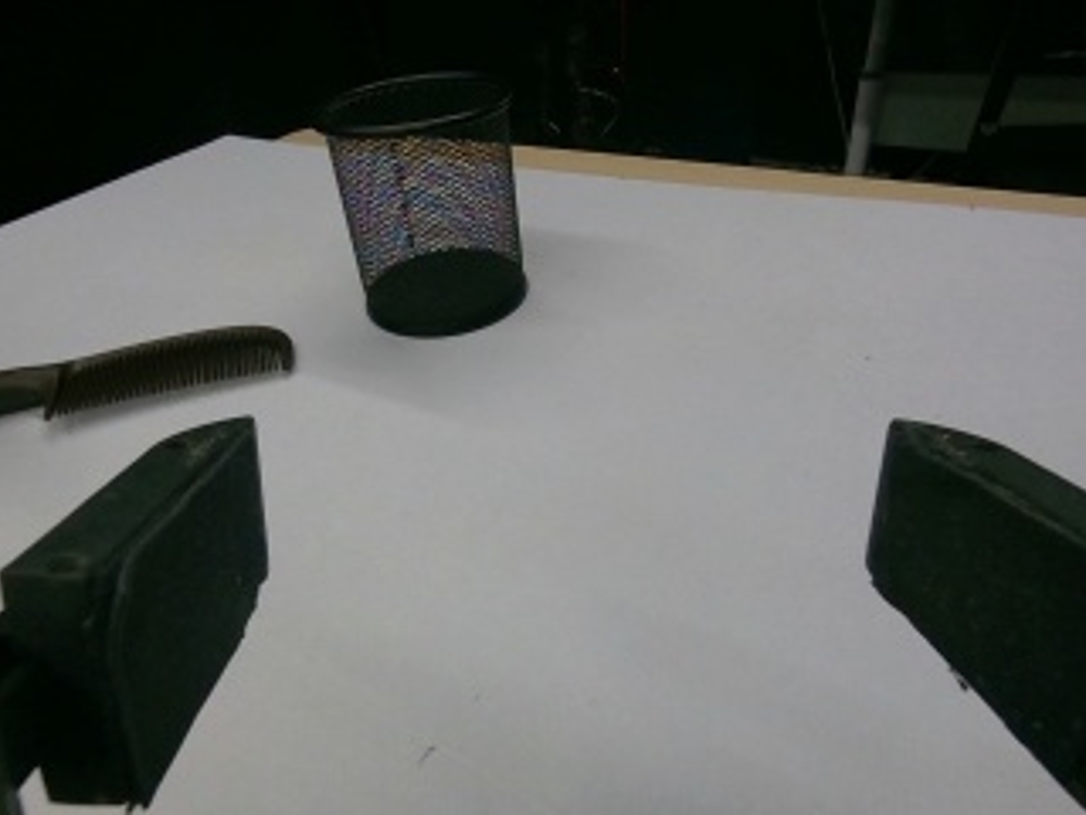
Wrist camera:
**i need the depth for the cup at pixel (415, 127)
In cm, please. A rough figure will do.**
Approximately 29 cm

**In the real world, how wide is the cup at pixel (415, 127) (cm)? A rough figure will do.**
Approximately 8 cm

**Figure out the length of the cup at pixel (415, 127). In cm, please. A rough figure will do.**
Approximately 13 cm

